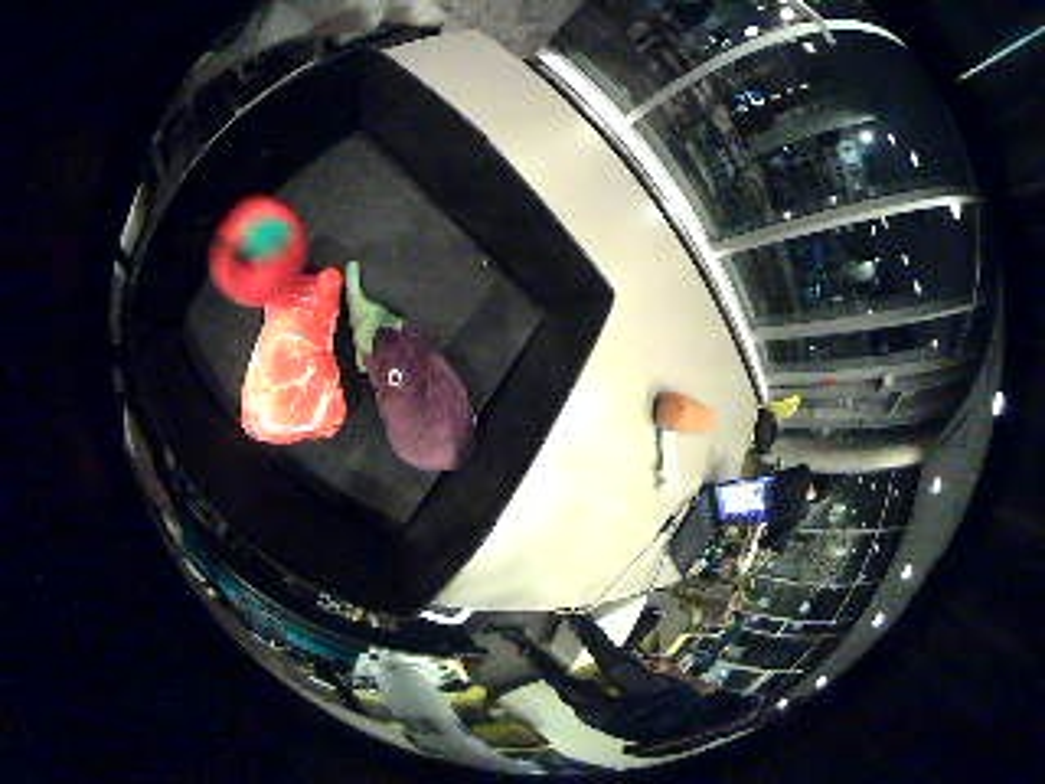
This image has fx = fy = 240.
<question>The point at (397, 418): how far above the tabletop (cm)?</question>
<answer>About 7.7 cm.</answer>
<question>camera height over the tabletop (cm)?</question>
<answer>About 29.9 cm.</answer>
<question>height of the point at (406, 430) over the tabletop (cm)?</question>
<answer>About 7.9 cm.</answer>
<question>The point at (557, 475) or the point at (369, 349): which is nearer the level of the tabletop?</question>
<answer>The point at (557, 475).</answer>
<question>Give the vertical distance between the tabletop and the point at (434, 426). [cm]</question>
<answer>About 8.9 cm.</answer>
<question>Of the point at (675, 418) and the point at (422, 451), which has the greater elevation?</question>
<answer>The point at (422, 451).</answer>
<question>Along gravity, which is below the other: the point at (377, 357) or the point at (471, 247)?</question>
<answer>The point at (471, 247).</answer>
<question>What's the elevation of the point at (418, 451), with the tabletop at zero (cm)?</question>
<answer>About 7.7 cm.</answer>
